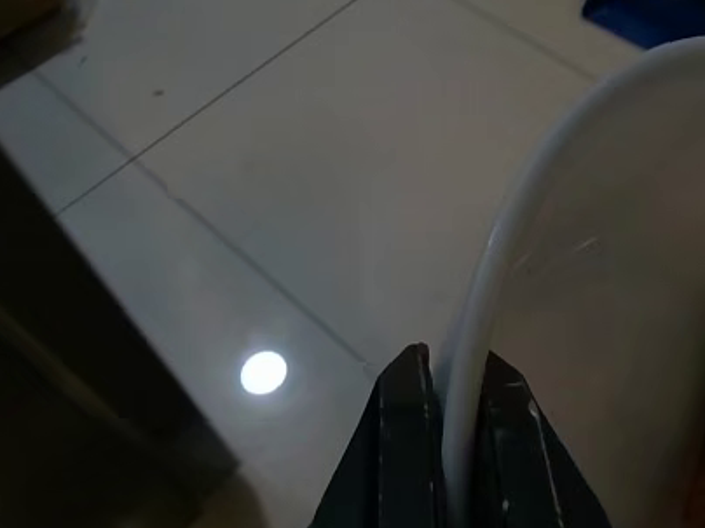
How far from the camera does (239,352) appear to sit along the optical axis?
2.713 ft

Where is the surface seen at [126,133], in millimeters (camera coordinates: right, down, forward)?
(-307, -178, 976)

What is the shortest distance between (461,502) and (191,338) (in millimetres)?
789

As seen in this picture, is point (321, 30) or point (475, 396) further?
point (321, 30)

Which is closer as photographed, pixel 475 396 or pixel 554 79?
pixel 475 396

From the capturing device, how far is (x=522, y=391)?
0.278 ft

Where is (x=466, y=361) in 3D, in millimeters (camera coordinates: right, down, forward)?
(14, 12, 83)

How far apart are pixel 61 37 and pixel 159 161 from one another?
0.283 meters

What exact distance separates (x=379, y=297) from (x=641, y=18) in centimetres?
58.0

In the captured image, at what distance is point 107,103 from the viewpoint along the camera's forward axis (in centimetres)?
100.0

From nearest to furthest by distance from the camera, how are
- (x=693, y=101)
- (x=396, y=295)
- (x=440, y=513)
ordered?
1. (x=440, y=513)
2. (x=693, y=101)
3. (x=396, y=295)

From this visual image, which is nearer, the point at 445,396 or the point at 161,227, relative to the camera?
the point at 445,396

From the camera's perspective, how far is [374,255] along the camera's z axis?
0.872 m

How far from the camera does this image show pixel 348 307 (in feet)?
2.767

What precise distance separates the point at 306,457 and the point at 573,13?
2.471ft

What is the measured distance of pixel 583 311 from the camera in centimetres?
12.5

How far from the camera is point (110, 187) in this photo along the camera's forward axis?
93.6 centimetres

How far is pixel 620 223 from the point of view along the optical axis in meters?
0.123

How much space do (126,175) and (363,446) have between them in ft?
3.036

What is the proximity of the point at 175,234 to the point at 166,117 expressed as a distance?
0.618 feet

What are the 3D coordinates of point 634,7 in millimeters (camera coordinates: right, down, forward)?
(416, -379, 1017)

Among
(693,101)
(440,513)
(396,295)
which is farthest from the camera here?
(396,295)

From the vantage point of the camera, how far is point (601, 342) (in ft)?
0.421
